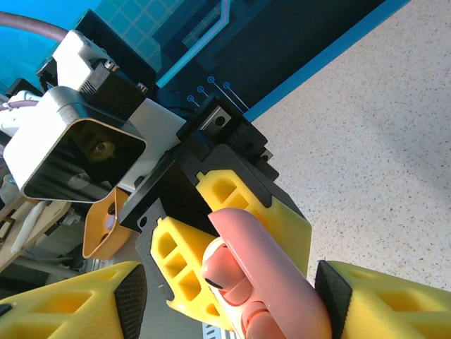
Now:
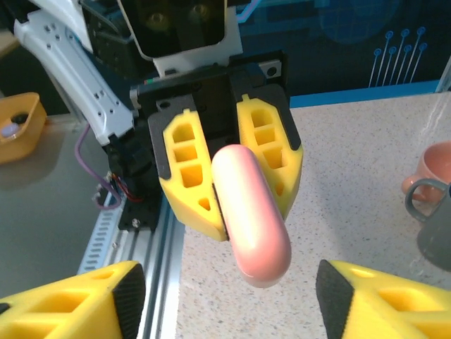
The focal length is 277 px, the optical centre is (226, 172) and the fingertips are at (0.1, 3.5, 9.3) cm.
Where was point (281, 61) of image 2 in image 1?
[222, 107]
